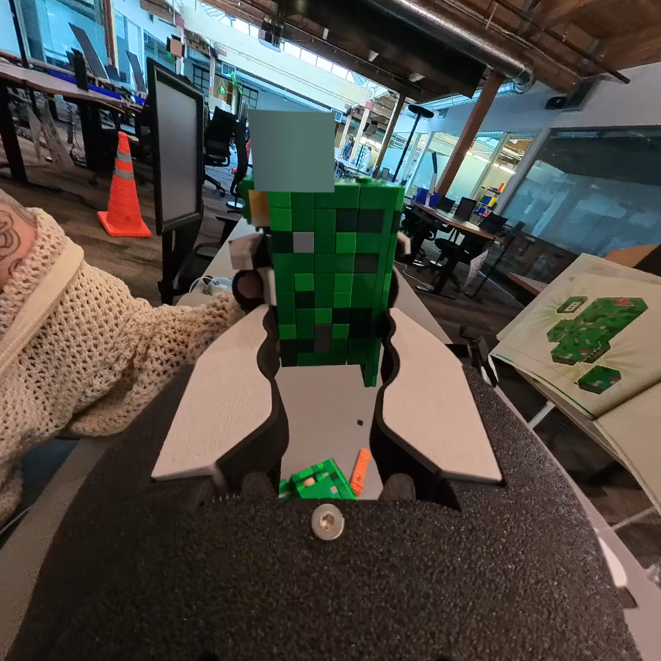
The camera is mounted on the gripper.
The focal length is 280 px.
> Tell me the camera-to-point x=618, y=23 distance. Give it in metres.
3.42
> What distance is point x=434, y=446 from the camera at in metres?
0.07
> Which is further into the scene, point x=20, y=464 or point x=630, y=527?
point x=630, y=527
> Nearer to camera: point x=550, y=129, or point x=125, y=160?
point x=125, y=160
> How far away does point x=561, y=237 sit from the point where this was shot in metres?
4.16
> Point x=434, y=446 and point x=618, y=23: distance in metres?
6.19
